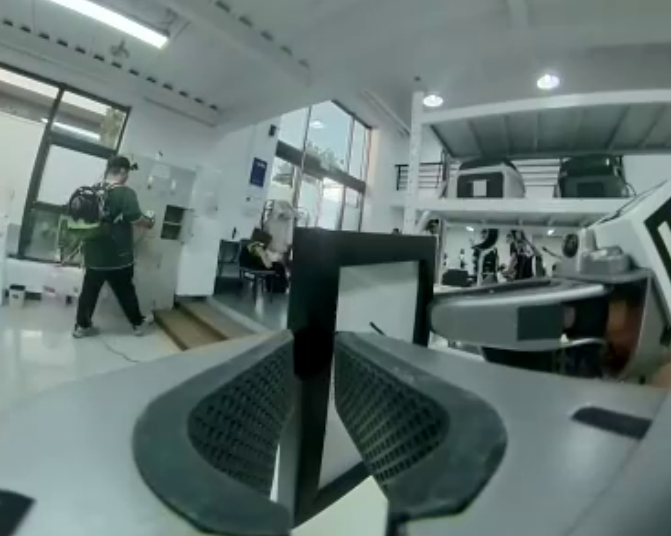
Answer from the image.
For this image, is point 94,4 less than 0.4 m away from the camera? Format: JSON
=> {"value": false}
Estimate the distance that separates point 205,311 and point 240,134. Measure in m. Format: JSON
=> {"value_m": 2.81}
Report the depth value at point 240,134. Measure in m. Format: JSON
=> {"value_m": 3.94}
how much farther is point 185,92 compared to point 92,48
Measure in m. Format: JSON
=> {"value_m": 1.14}
